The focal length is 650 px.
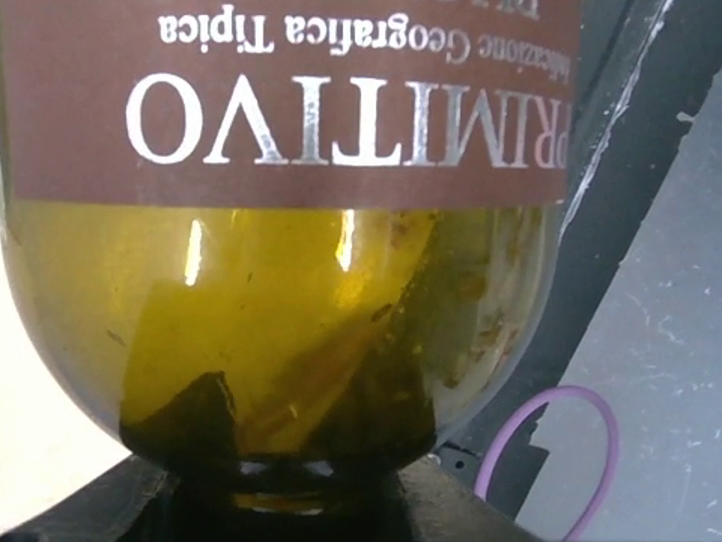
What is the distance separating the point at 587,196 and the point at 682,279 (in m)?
0.092

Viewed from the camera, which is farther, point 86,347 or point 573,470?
point 573,470

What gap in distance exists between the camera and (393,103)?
7.1cm

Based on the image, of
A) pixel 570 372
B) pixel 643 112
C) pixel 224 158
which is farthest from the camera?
pixel 570 372

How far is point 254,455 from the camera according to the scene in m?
0.080

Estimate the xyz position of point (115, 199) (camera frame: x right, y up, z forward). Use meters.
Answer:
(-0.028, 0.008, 0.072)

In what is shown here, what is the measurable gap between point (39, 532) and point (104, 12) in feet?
0.191

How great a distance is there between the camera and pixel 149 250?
0.237 ft

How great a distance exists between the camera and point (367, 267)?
0.075 metres

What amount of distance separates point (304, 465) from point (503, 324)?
0.033 m

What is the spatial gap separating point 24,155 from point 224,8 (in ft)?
0.101

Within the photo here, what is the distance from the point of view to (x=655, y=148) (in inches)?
16.22

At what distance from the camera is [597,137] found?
0.407m

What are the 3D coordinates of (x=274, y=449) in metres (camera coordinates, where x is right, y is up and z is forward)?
(-0.011, -0.022, 0.080)

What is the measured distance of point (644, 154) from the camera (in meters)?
0.412

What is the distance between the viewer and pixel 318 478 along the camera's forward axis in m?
0.084

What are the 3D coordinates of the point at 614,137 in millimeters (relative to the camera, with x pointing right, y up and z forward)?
(155, 81, 407)

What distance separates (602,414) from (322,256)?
1.427 ft

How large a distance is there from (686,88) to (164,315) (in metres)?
0.414

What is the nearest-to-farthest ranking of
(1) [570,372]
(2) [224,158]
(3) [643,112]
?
(2) [224,158] < (3) [643,112] < (1) [570,372]

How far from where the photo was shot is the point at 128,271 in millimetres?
73

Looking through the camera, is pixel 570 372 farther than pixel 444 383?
Yes

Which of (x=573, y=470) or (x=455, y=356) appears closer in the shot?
(x=455, y=356)
